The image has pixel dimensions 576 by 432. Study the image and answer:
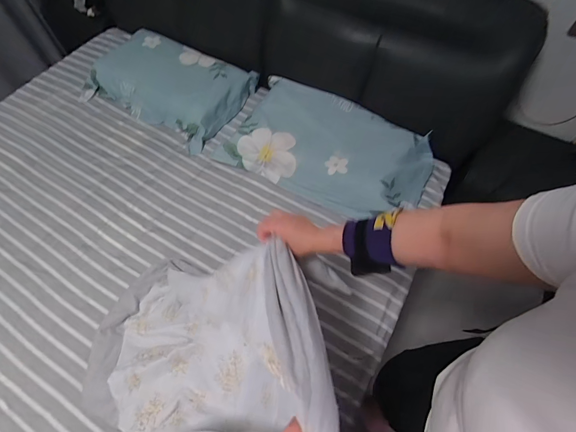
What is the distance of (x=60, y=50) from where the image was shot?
83.86 inches

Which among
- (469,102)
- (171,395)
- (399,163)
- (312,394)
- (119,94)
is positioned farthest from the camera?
(119,94)

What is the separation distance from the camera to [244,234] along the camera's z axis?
105.3 centimetres

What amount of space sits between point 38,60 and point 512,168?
2772mm

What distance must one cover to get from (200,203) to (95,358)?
0.55m

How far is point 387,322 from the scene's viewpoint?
930 millimetres

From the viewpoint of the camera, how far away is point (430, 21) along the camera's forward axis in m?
1.02

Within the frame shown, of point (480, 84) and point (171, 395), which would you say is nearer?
point (171, 395)

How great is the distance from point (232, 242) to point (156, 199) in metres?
0.33

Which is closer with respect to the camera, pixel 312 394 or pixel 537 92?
pixel 312 394

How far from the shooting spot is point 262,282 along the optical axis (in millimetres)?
495

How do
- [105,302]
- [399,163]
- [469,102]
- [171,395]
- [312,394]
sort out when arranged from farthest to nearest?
[469,102] → [399,163] → [105,302] → [171,395] → [312,394]

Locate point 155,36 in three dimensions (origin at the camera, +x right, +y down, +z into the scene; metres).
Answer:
(-0.603, -0.817, 1.449)

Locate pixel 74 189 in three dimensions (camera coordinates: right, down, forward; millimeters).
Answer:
(-777, -95, 1159)

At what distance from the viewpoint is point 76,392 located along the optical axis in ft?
2.74

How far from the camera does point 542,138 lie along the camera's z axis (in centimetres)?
115.2

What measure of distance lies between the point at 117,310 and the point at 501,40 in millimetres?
1440

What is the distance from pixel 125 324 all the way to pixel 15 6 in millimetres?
2148

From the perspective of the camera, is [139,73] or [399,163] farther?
[139,73]

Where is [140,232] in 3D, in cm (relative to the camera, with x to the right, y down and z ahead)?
(-50.0, 5.5, 107.6)

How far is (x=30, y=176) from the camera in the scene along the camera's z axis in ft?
3.92

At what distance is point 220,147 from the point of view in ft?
4.06

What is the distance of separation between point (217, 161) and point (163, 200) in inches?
9.77
